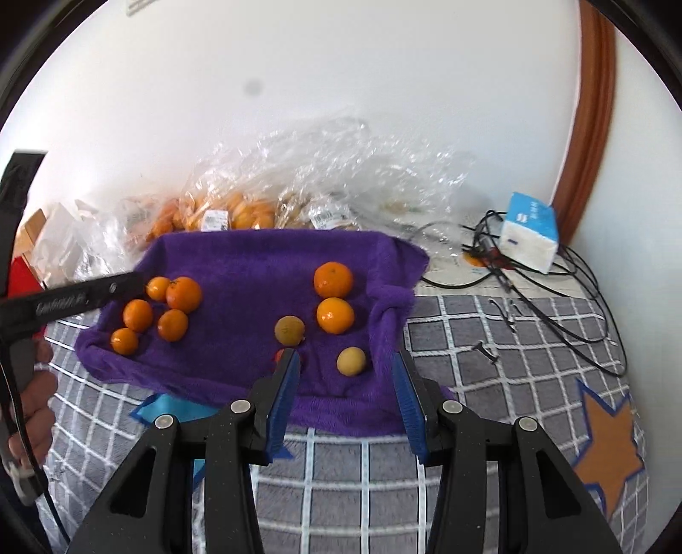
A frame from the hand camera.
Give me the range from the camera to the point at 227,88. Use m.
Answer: Approx. 0.301 meters
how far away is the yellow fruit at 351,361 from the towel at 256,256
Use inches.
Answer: Approx. 7.6 inches
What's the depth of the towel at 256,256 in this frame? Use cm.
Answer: Approx. 32.1 centimeters
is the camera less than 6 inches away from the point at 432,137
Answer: No
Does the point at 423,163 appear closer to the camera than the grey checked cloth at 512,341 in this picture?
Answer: No
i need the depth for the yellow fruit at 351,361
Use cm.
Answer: Approx. 20.8 centimeters
